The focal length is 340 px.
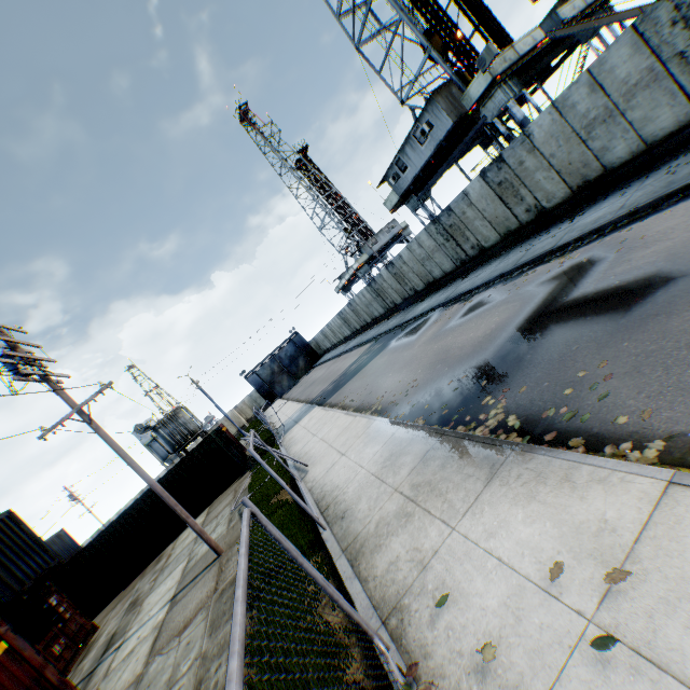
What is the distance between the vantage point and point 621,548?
9.17ft

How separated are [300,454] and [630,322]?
36.7 ft

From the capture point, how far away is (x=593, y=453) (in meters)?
3.97

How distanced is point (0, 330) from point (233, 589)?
9.66m

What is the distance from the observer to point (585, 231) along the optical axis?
9906 mm

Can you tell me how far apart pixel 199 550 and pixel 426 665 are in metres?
12.4

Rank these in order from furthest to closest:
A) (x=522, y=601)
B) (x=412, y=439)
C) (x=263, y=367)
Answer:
(x=263, y=367) → (x=412, y=439) → (x=522, y=601)

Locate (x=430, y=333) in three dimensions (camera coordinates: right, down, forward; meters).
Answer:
(3.66, -0.48, 14.73)

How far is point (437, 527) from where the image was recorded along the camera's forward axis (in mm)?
4551

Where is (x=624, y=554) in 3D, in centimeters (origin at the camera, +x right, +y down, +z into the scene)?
(222, 167, 274)

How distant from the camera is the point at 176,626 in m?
8.45

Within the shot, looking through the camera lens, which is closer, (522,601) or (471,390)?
(522,601)

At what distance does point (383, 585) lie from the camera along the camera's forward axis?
4.41 metres

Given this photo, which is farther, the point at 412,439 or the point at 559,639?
the point at 412,439

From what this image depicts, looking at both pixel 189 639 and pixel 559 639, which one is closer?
pixel 559 639

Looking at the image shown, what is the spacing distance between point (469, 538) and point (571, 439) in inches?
71.2

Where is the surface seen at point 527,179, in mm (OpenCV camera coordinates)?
(6960, -6303, 13141)

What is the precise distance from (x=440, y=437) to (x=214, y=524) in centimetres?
1250

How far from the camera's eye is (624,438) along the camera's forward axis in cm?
383

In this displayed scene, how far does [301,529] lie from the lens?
310 inches

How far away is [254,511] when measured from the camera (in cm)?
335

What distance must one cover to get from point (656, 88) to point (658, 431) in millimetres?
10597

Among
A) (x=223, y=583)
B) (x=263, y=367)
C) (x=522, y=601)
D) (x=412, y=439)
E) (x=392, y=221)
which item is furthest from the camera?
(x=263, y=367)
